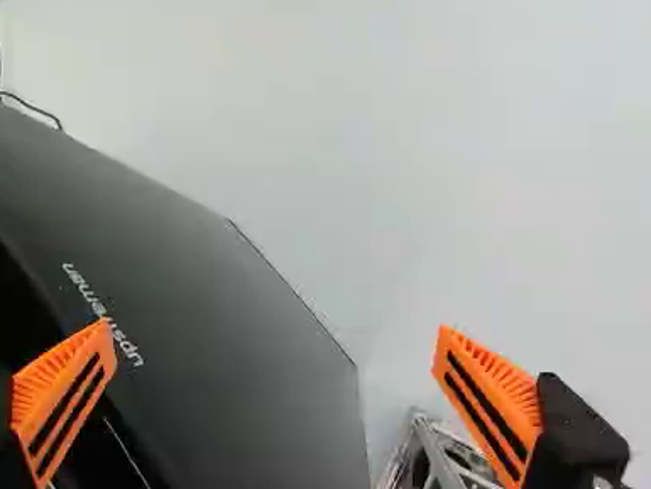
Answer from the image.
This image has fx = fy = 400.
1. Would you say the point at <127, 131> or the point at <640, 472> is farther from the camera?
The point at <127, 131> is the farther one.
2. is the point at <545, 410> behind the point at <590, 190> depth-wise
No
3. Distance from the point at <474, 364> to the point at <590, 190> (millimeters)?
roughly 941 millimeters
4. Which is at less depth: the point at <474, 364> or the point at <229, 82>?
Should be the point at <474, 364>.
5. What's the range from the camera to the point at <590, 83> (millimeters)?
Roughly 961 millimeters.
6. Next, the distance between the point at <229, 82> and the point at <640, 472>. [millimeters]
It's about 1241 millimeters.
